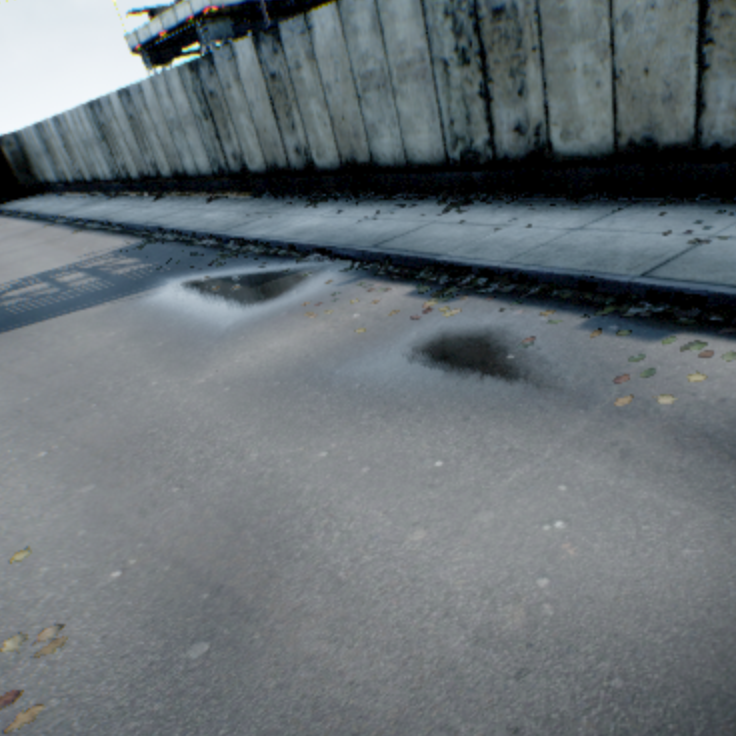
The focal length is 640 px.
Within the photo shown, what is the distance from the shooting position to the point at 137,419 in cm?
668

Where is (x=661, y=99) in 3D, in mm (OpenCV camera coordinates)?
(3828, -3402, 8676)

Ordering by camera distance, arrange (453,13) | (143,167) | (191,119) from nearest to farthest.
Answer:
(453,13), (191,119), (143,167)

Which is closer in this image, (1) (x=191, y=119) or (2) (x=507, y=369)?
(2) (x=507, y=369)

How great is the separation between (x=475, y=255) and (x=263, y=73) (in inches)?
406

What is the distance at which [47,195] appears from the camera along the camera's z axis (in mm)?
41685

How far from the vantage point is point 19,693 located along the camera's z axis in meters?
3.42

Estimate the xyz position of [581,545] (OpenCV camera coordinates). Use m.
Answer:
(1.20, 0.99, 3.39)

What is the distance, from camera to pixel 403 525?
3963mm

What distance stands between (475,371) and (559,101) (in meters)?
5.99

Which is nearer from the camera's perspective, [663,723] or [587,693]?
[663,723]

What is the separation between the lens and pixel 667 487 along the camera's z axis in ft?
12.0

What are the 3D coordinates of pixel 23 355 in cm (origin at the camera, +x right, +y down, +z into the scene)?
(-501, -9, 1002)

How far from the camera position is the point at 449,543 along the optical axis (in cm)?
369

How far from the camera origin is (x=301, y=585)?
12.0 ft

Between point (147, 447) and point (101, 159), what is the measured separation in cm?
2787

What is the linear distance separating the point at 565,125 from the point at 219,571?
8.67 metres

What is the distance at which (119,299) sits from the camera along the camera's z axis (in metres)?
12.0

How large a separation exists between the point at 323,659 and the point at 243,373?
4.46 metres

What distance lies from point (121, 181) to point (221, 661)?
96.4 feet

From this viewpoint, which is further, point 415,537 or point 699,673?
point 415,537

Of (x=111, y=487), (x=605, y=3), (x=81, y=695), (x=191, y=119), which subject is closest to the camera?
(x=81, y=695)

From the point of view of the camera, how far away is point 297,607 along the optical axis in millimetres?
3502
